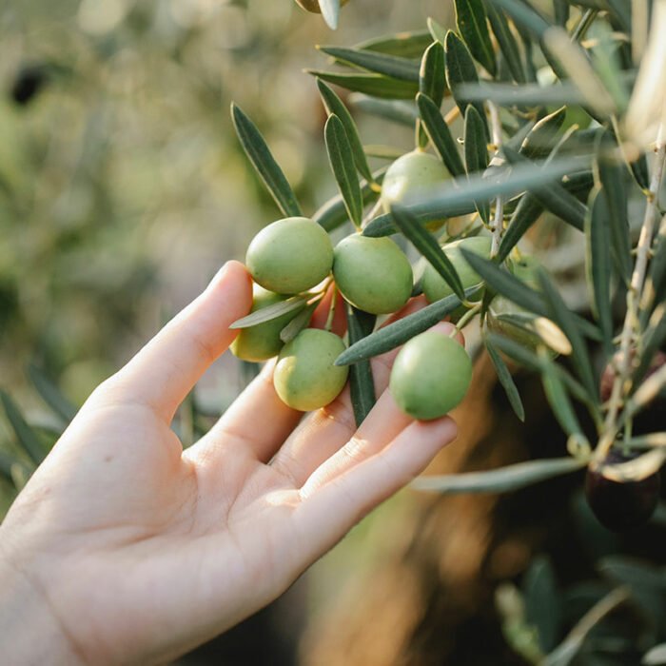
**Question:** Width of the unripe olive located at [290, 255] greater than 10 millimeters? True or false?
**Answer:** True

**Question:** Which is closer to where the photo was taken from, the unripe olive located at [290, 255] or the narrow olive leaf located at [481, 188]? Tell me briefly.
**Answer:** Should be the narrow olive leaf.

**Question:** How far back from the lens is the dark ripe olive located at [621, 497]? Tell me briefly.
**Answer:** Looks like 362 millimeters.

